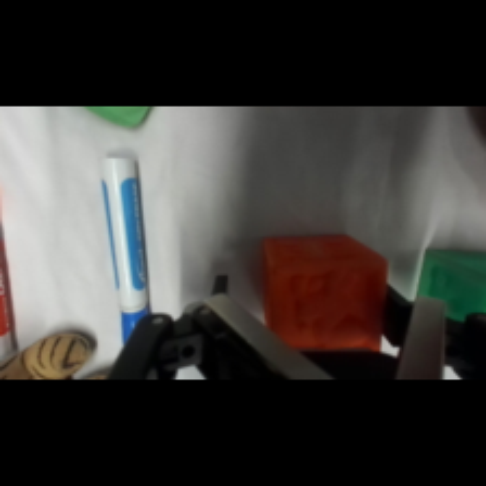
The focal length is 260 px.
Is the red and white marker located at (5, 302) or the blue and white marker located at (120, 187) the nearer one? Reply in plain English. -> Pretty sure it's the blue and white marker.
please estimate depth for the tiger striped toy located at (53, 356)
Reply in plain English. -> Its depth is about 16.8 cm.
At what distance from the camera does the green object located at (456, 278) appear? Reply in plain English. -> The green object located at (456, 278) sits about 15.3 cm away.
